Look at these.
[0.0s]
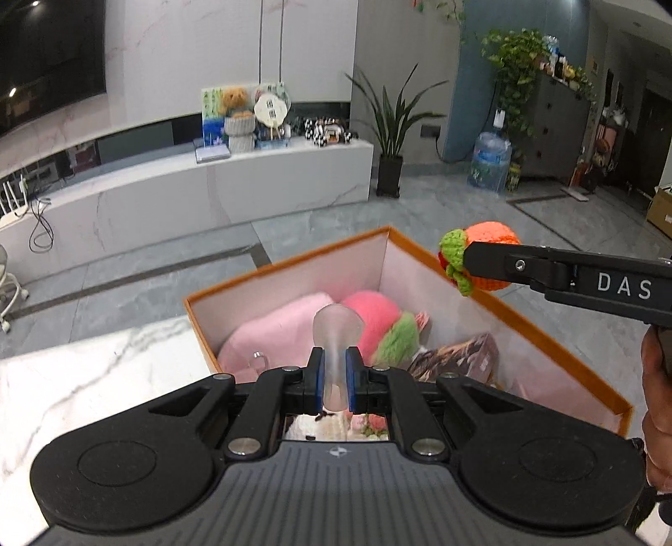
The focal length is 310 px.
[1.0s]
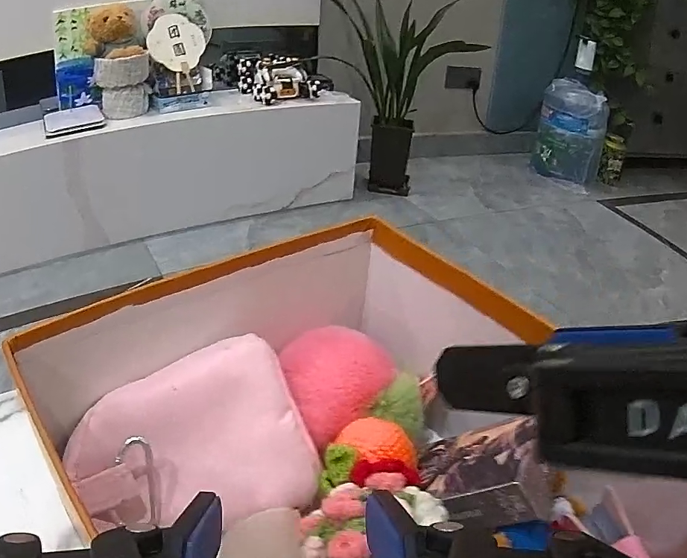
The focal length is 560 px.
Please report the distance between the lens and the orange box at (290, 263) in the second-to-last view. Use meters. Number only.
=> 0.264
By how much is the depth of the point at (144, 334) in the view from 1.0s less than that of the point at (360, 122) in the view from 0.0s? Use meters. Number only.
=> 1.350
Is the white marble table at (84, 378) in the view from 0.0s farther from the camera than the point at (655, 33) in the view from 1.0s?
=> No
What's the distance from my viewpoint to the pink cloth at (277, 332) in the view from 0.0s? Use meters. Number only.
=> 0.254
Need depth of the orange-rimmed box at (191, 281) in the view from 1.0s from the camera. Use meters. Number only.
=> 0.261
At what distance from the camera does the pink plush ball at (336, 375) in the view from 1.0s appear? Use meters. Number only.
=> 0.282
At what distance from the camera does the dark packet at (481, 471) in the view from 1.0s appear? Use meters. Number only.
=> 0.233
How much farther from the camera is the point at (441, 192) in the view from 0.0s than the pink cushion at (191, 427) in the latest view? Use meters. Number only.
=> 1.561
